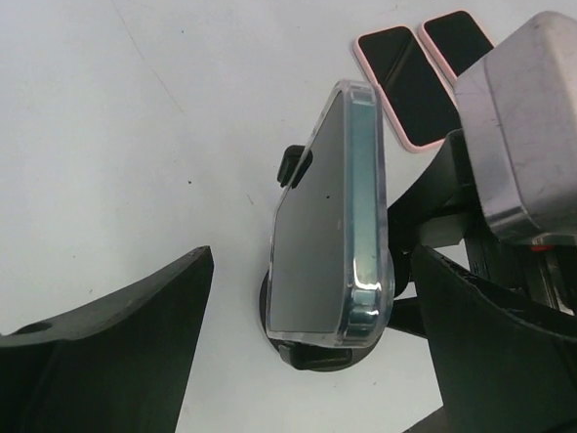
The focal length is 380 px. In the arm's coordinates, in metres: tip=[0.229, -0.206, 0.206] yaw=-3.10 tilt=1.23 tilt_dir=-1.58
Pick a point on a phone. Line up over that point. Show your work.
Phone: pixel (330, 290)
Going straight down, the gripper lands at: (311, 247)
Error right in the image ≈ -0.001 m
Error up in the image ≈ -0.022 m
Image right, in the arm's axes = (cos(yaw), sin(yaw)) = (cos(-3.10), sin(-3.10)) = (-0.999, -0.042)
Image up, in the arm's axes = (-sin(yaw), cos(yaw)) = (0.042, -0.999)
Move = error right · image right + error up · image up = -0.001 · (-0.999, -0.042) + (-0.022) · (0.042, -0.999) = (0.000, 0.022) m
New position = tip + move = (0.229, -0.206) + (0.000, 0.022) = (0.229, -0.184) m
Length of the move = √(0.000² + 0.022²) = 0.022 m
Lined up already (within 0.02 m)? 0.022 ≥ 0.02, so no
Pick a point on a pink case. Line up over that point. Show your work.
Pink case: pixel (397, 129)
Going straight down, the gripper lands at: (311, 247)
Error right in the image ≈ 0.117 m
Error up in the image ≈ 0.169 m
Image right, in the arm's axes = (cos(yaw), sin(yaw)) = (cos(-3.10), sin(-3.10)) = (-0.999, -0.042)
Image up, in the arm's axes = (-sin(yaw), cos(yaw)) = (0.042, -0.999)
Move = error right · image right + error up · image up = 0.117 · (-0.999, -0.042) + 0.169 · (0.042, -0.999) = (-0.110, -0.174) m
New position = tip + move = (0.229, -0.206) + (-0.110, -0.174) = (0.119, -0.380) m
Length of the move = √((-0.110)² + (-0.174)²) = 0.206 m
Lined up already (within 0.02 m)? 0.206 ≥ 0.02, so no
